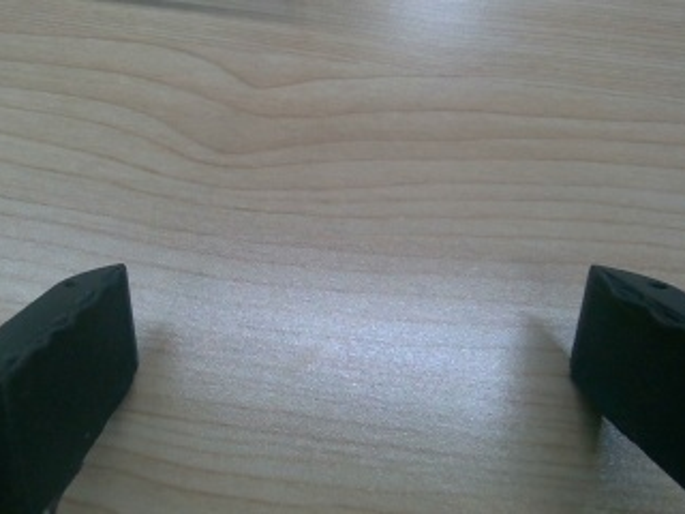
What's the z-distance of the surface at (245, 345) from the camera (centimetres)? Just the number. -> 10.2
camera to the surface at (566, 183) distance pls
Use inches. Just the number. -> 4.9
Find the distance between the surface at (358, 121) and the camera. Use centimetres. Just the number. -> 13.0
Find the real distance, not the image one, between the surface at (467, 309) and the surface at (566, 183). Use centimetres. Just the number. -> 4.6
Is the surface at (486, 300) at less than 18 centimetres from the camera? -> yes
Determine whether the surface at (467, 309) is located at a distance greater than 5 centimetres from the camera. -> yes
